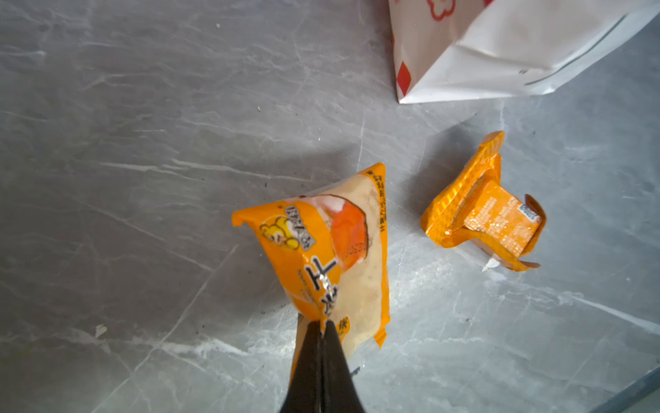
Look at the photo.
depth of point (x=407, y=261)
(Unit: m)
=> 0.150 meters
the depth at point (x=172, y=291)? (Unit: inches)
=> 5.5 inches
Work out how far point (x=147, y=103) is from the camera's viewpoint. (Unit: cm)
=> 13.8 centimeters
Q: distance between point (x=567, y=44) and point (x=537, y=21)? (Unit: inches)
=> 0.8 inches
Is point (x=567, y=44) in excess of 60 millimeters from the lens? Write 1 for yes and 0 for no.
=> 1
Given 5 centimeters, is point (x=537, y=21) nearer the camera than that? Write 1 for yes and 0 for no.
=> 0
